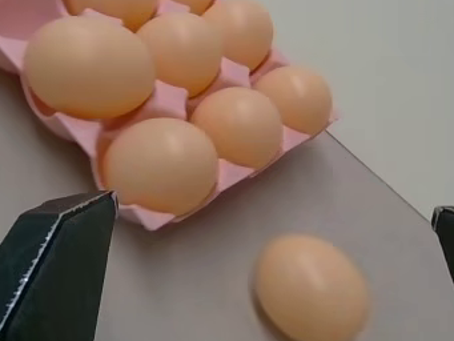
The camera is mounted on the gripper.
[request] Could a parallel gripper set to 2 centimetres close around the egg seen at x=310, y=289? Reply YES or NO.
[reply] NO
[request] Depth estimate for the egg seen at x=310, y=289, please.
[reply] approx. 19.3 centimetres
